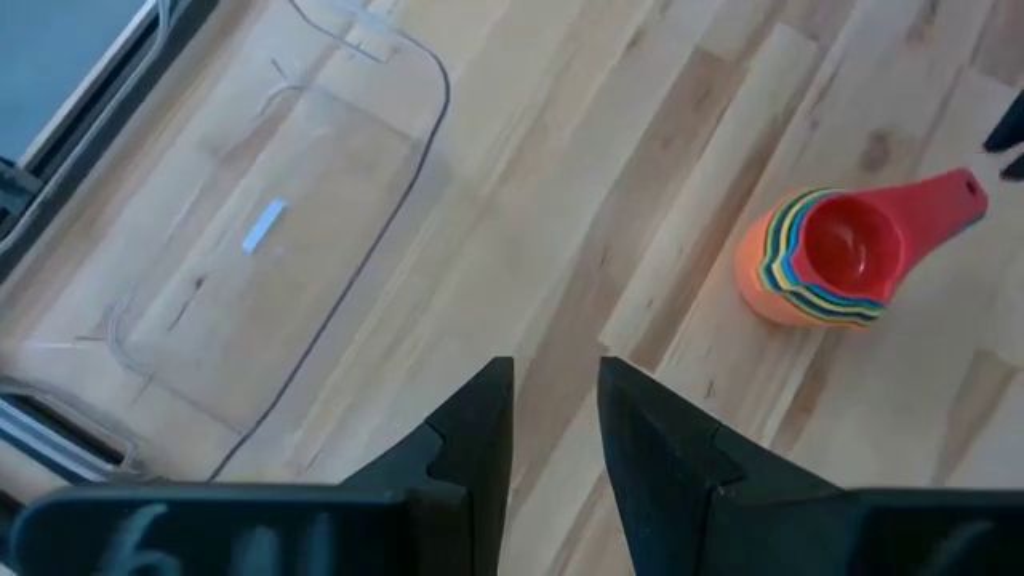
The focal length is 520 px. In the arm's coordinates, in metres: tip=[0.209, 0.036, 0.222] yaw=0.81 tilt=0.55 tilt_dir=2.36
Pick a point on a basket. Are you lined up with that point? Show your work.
Basket: at (432, 111)
Going straight down, the gripper lands at: (527, 394)
Error right in the image ~ -0.068 m
Error up in the image ~ 0.199 m
Image right, in the arm's axes = (cos(yaw), sin(yaw)) = (cos(0.81), sin(0.81)) = (0.689, 0.724)
Image up, in the arm's axes = (-sin(yaw), cos(yaw)) = (-0.724, 0.689)
Move = error right * image right + error up * image up = -0.068 * (0.689, 0.724) + 0.199 * (-0.724, 0.689) = (-0.191, 0.088) m
Target = tip + move = (0.209, 0.036) + (-0.191, 0.088) = (0.018, 0.124) m
Distance to move = sqrt((-0.191)**2 + 0.088**2) = 0.210 m
Lined up (within 0.02 m)? 0.210 >= 0.02, so no
